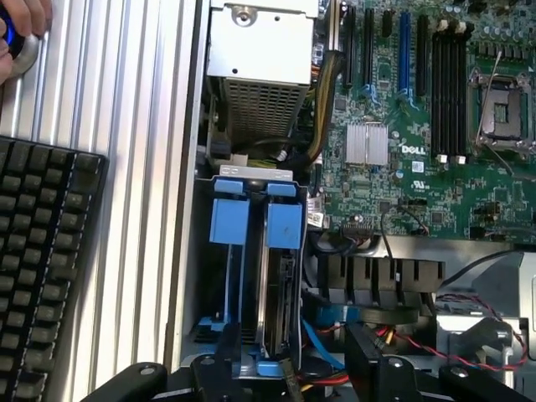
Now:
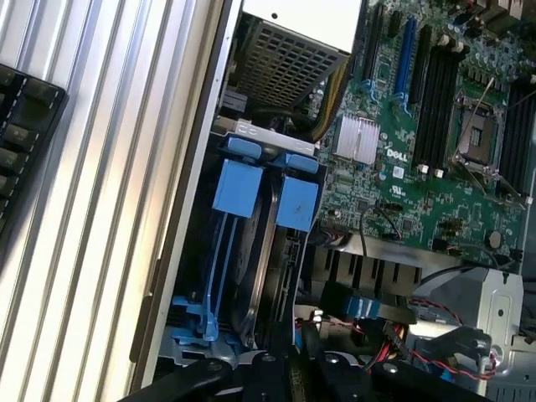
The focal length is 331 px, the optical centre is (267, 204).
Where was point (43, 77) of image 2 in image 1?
[89, 149]
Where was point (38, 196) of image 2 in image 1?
[99, 245]
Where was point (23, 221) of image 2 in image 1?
[91, 267]
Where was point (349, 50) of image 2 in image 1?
[307, 81]
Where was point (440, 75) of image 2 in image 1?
[446, 60]
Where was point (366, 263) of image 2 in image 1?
[382, 265]
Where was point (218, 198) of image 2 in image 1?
[213, 233]
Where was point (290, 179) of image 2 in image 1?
[273, 205]
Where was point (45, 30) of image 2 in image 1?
[86, 111]
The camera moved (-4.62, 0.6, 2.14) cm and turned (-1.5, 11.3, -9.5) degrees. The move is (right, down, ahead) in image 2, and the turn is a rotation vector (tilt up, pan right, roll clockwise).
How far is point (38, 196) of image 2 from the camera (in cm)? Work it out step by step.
Match in image 1: (99, 245)
Lens distortion: small
With the camera's turn undone = (99, 245) rotated by (1.5, -11.3, 9.5) degrees = (3, 203)
Shift in x = 3 - 38 = -35 px
Pixels from centre = 3 - 267 = -264 px
Depth = (focal length * move right - pixels from centre * move ahead) / shift = (331 * (-4.62) - (-264) * 2.14) / (-35) = (-1529.22 - (-564.96)) / (-35) = -964.26 / (-35) = 27.6 cm
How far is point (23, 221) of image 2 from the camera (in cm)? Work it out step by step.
Match in image 1: (91, 267)
Lens distortion: small
With the camera's turn undone = (91, 267) rotated by (1.5, -11.3, 9.5) degrees = (-12, 227)
Shift in x = -12 - 23 = -35 px
Pixels from centre = -12 - 267 = -279 px
Depth = (focal length * move right - pixels from centre * move ahead) / shift = (331 * (-4.62) - (-279) * 2.14) / (-35) = (-1529.22 - (-597.06)) / (-35) = -932.16 / (-35) = 26.6 cm
